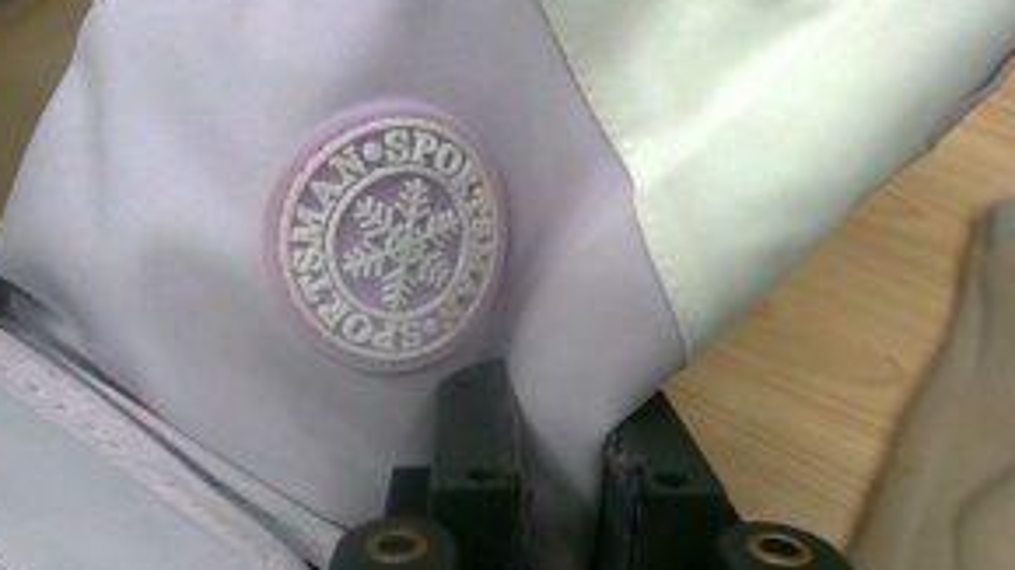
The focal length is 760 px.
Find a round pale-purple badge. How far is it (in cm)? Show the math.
Location: (390, 208)
Opposite edges: (385, 106), (385, 368)
Size in pixels = 368 - 106 = 262 px
True size: about 2.9 cm
Depth = focal length * true size / size in pixels = 760 * 2.9 / 262 = 8.4 cm
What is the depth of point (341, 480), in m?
0.089
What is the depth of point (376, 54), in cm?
8.1
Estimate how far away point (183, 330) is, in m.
0.085
